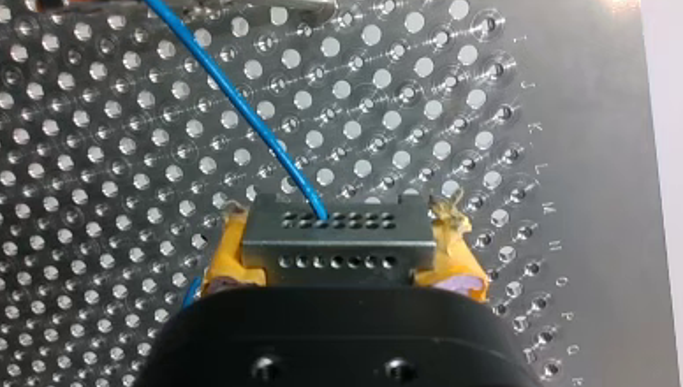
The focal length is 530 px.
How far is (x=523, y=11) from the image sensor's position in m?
0.258

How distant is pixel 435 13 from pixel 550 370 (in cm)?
20.8

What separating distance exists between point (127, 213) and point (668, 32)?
306 mm

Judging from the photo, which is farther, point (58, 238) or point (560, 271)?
point (58, 238)

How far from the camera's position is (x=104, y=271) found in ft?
1.087

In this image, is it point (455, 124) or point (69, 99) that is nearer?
point (455, 124)

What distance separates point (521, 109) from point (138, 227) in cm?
22.9

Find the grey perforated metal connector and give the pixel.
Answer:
(335, 224)

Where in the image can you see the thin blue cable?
[236,104]

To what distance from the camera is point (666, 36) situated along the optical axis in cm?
26.1

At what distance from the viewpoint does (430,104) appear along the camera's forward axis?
10.88 inches

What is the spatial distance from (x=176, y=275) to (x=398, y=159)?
15.5cm

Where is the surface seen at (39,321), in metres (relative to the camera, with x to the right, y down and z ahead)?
(-0.202, 0.085, 0.352)

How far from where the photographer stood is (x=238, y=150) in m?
0.299

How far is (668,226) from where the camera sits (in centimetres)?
28.1

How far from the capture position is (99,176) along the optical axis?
1.034 ft

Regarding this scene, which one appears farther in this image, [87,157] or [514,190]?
[87,157]

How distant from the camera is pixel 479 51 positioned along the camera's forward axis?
0.266 metres

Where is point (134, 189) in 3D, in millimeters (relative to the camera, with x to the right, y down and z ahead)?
(-122, -3, 315)
